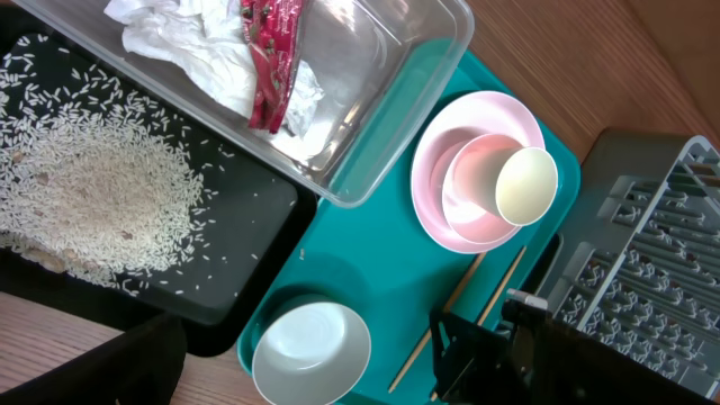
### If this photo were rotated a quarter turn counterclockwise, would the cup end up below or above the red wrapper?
above

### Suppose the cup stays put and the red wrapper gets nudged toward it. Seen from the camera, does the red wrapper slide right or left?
right

